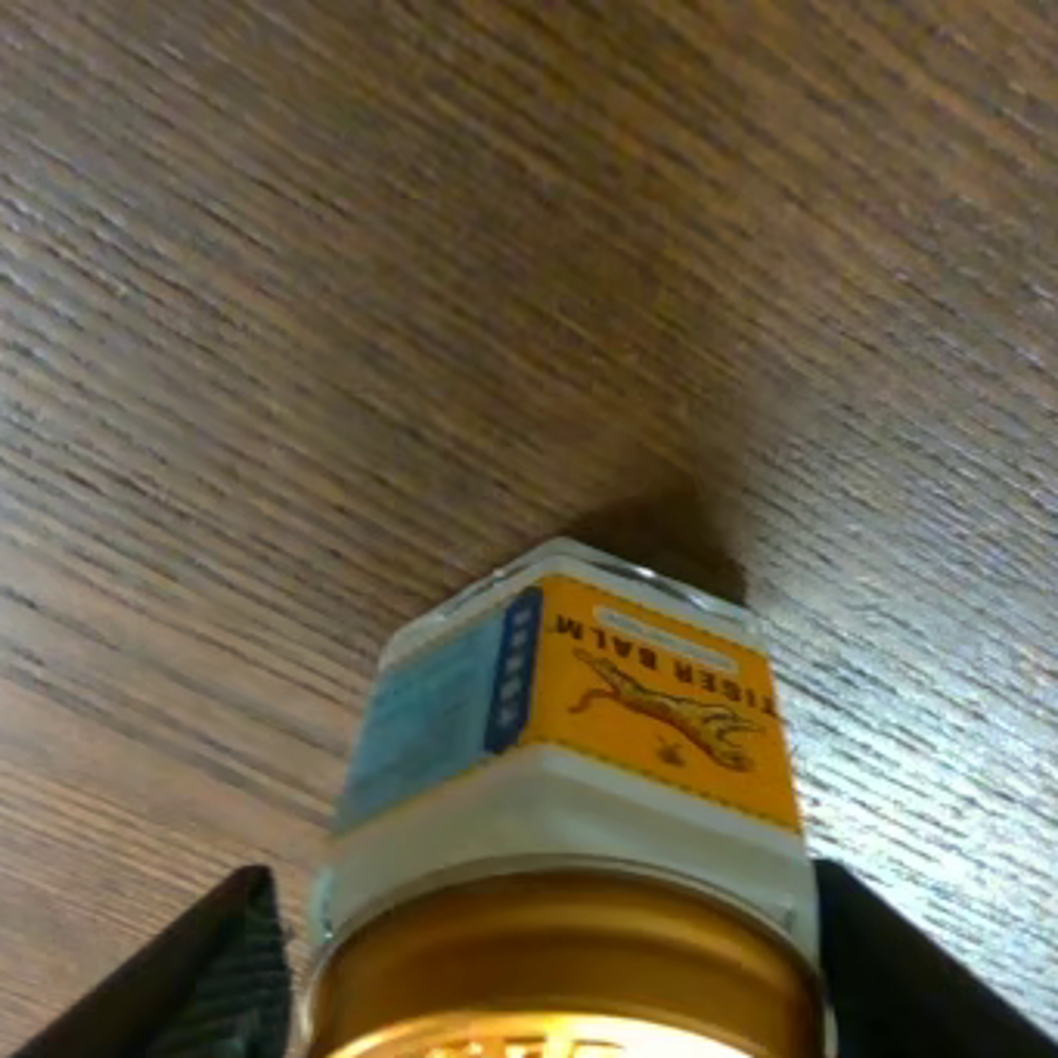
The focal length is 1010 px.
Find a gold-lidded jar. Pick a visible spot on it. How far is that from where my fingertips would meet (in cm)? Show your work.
Where the fingertips would meet: at (537, 917), depth ≈ 9.5 cm
Gold-lidded jar: at (560, 991), depth ≈ 6.2 cm
Forward = object depth - fingertip depth = 6.2 - 9.5 = -3.3 cm
Right of the fingertips ≈ 0.2 cm
Down from the fingertips ≈ -0.7 cm
Straight-line distance = sqrt(forward^2 + right^2 + down^2) = sqrt((-3.3)^2 + 0.2^2 + (-0.7)^2) = 3.4 cm
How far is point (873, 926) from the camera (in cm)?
7.8
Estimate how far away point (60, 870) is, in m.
0.136
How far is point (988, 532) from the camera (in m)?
0.099
